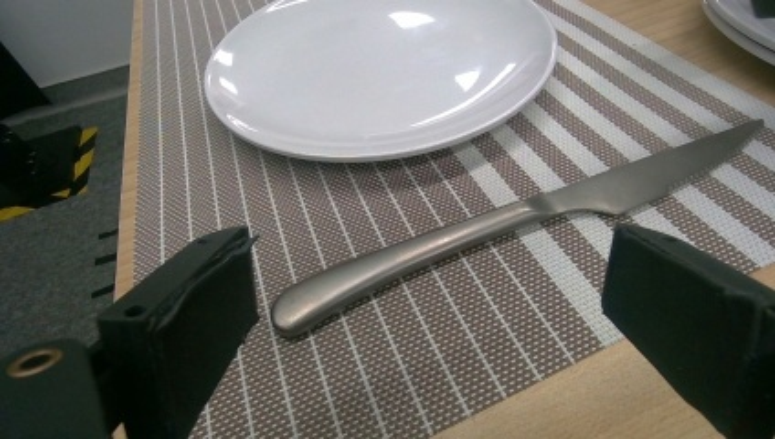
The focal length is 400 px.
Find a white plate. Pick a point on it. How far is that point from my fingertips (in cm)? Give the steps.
Where the fingertips would meet: at (422, 245), depth ~ 11.4 cm
White plate: at (348, 79), depth ~ 23.3 cm
Forward = object depth - fingertip depth = 23.3 - 11.4 = 11.9 cm
Right of the fingertips ~ -3.3 cm
Down from the fingertips ~ -9.0 cm
Total distance = sqrt(forward**2 + right**2 + down**2) = sqrt(11.9**2 + (-3.3)**2 + (-9.0)**2) = 15.3 cm
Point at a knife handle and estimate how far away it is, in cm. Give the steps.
Pixel: (315, 297)
Opposite edges: (273, 320), (535, 197)
Size in the image = sqrt((535 - 273)**2 + (320 - 197)**2) = 289 px
Physical size ~ 11.3 cm
Depth = focal length * physical size / size in the image = 400 * 11.3 / 289 = 15.6 cm
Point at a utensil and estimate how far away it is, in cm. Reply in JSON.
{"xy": [638, 182], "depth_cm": 16.8}
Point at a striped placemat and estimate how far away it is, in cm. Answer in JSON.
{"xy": [490, 321], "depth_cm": 13.9}
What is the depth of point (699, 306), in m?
0.067
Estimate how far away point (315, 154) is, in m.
0.174
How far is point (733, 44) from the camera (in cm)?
22.7
